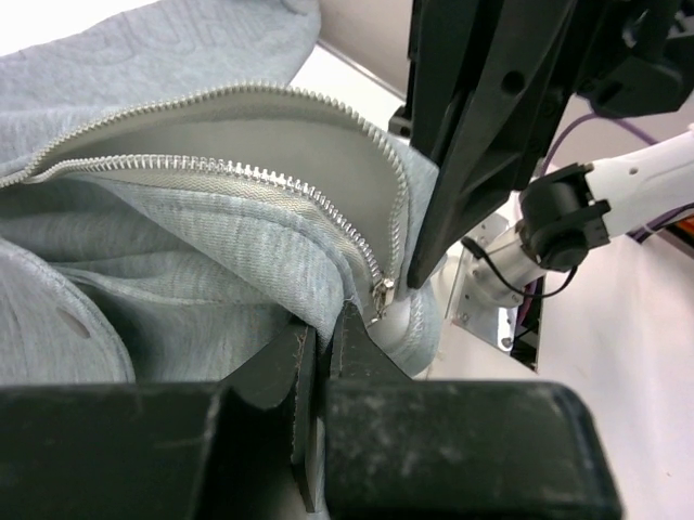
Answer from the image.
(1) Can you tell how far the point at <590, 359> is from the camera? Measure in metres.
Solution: 0.539 m
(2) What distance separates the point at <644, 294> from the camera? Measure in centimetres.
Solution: 65.9 cm
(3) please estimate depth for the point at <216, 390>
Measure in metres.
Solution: 0.039 m
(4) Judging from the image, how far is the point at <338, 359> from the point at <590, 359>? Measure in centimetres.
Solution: 55.1 cm
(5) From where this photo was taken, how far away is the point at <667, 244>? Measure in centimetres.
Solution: 76.4 cm
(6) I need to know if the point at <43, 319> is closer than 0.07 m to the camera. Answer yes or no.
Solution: No
